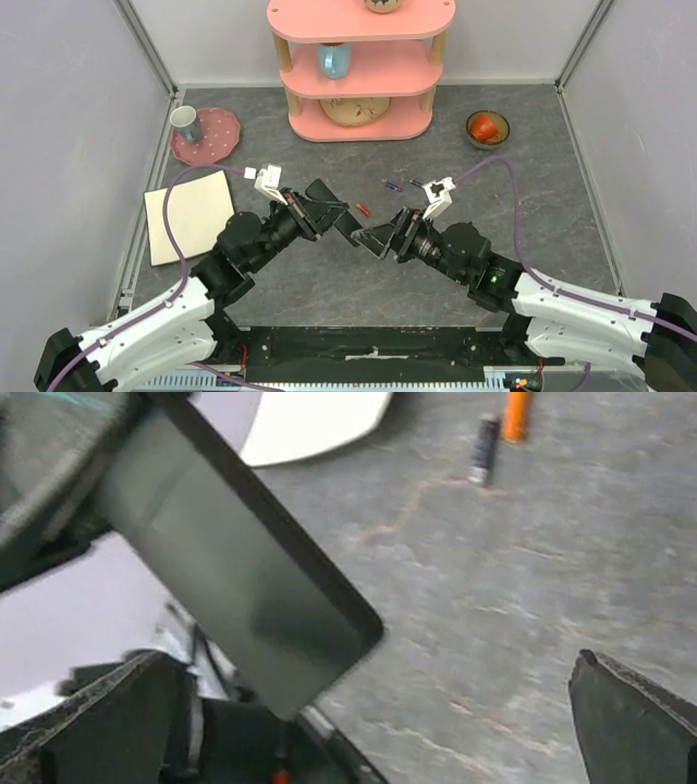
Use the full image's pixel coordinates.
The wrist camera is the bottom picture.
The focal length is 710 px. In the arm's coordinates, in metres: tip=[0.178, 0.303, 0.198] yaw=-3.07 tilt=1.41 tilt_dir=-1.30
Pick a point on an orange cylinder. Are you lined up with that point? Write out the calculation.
Orange cylinder: pixel (519, 402)
Where the gripper would land, going straight down: (368, 670)
Gap right in the image: about -0.085 m (measured in the arm's xy plane; from this camera angle, the point appears right of the landing spot)
Gap up in the image: about 0.212 m
Image right, in the arm's axes = (cos(yaw), sin(yaw)) = (cos(-3.07), sin(-3.07)) = (-0.997, -0.072)
Image up, in the arm's axes = (-sin(yaw), cos(yaw)) = (0.072, -0.997)
Move = gap right * image right + gap up * image up = -0.085 * (-0.997, -0.072) + 0.212 * (0.072, -0.997) = (0.100, -0.205) m
Goal = tip + move = (0.178, 0.303) + (0.100, -0.205) = (0.278, 0.098) m
Distance to move = sqrt(0.100^2 + (-0.205)^2) = 0.228 m
Lined up (within 0.02 m)? 0.228 >= 0.02, so no
